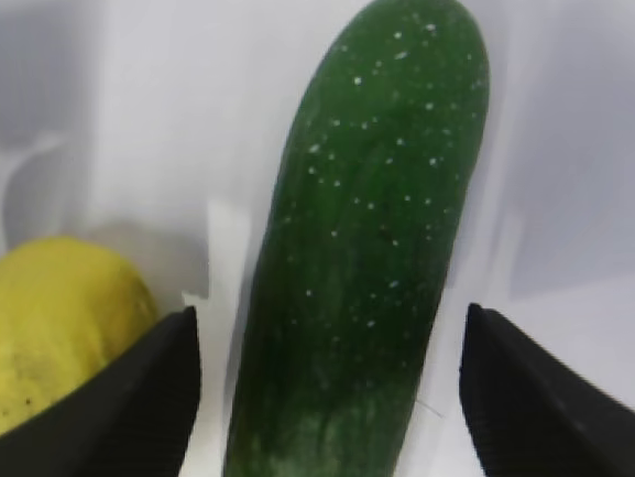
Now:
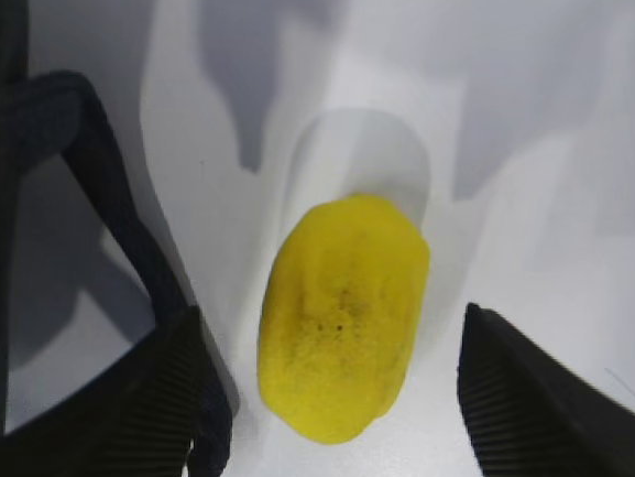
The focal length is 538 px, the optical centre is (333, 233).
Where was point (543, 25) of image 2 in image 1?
[267, 37]
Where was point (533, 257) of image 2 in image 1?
hidden
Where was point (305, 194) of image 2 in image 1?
hidden
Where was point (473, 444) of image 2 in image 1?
on the gripper
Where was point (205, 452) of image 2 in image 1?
out of view
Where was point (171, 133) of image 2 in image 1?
out of view
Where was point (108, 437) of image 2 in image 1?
on the gripper
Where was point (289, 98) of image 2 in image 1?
[6, 147]
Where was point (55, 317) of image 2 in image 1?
out of view
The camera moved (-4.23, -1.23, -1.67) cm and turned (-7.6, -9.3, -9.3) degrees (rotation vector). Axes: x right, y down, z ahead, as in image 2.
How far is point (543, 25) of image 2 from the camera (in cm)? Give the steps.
In image 1: (267, 37)
Lens distortion: small
Corrected for the turn = (267, 37) rotated by (7.6, 9.3, 9.3) degrees = (394, -49)
Parallax in x = 394 - 543 = -149 px
Pixels from centre = 394 - 333 = 61 px
Depth = (focal length × move right - pixels from centre × move ahead) / parallax = (538 × (-4.23) - 61 × (-1.67)) / (-149) = (-2275.74 - (-101.87)) / (-149) = -2173.87 / (-149) = 14.6 cm
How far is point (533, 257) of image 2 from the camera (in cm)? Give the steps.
In image 1: hidden, so can't triangulate
Depth by eye ≈ 16.3 cm
